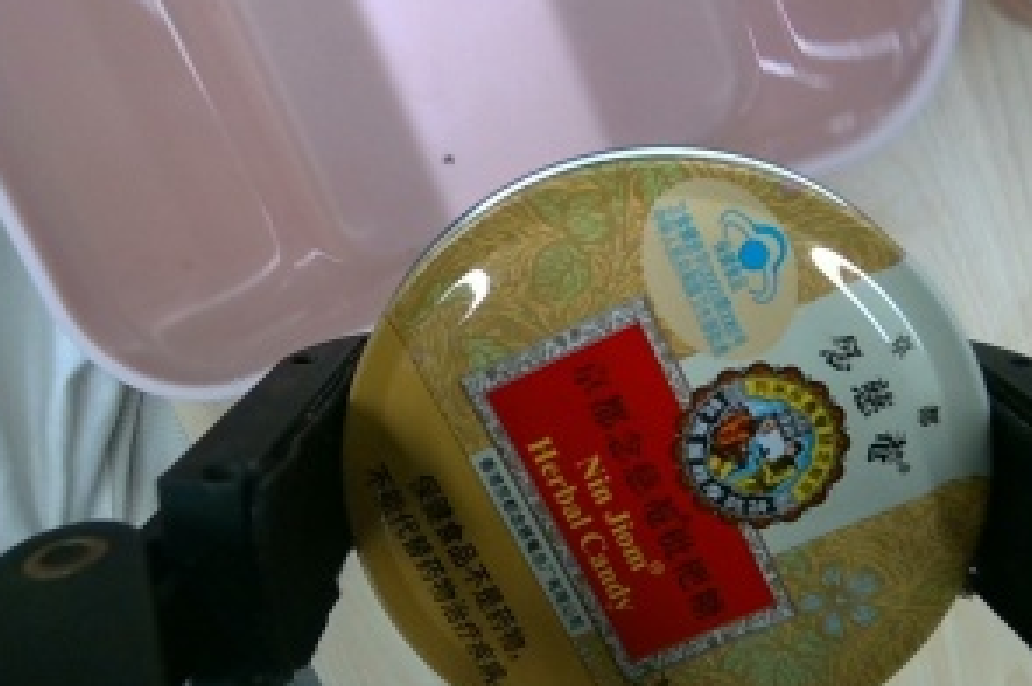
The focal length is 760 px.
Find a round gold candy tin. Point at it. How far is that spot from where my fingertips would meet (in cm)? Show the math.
Where the fingertips would meet: at (639, 376), depth ≈ 11.2 cm
Round gold candy tin: at (666, 446), depth ≈ 7.0 cm
Ahead = object depth − fingertip depth = 7.0 − 11.2 = -4.2 cm
Right of the fingertips ≈ -0.1 cm
Down from the fingertips ≈ 0.4 cm
Total distance = √(ahead² + right² + down²) = √((-4.2)² + (-0.1)² + 0.4²) = 4.2 cm
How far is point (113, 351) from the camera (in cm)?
26.0
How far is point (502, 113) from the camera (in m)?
0.241
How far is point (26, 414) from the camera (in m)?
0.302
